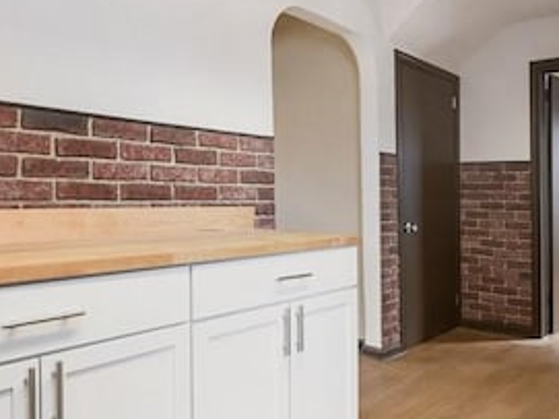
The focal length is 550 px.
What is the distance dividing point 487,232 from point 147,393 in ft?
10.2

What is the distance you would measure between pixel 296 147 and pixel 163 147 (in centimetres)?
163

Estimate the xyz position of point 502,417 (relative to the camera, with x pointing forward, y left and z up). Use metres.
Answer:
(2.47, -1.04, -0.98)

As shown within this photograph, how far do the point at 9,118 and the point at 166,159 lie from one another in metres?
0.55

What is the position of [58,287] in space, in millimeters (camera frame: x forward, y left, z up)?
(1421, 465, -170)

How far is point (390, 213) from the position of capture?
3548 millimetres

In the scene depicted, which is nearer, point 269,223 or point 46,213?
point 46,213

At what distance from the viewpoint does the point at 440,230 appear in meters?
4.01

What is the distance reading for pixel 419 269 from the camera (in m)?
3.81

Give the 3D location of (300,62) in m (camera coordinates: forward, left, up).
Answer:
(3.79, -0.16, 0.99)

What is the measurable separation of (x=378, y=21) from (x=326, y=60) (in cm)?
43

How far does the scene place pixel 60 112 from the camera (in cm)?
205

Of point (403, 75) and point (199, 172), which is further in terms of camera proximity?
point (403, 75)

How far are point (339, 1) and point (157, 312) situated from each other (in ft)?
7.13

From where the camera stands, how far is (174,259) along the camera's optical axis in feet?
5.32

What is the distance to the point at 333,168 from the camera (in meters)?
3.65

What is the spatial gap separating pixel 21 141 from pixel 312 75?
2128mm

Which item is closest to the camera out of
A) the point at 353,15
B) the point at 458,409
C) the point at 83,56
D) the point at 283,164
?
the point at 83,56

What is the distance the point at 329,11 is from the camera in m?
3.03

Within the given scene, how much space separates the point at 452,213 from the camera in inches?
163

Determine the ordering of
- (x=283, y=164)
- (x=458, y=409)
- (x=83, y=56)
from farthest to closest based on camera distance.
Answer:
(x=283, y=164), (x=458, y=409), (x=83, y=56)

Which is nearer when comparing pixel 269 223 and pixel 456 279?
pixel 269 223

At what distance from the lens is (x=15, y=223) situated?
193 centimetres
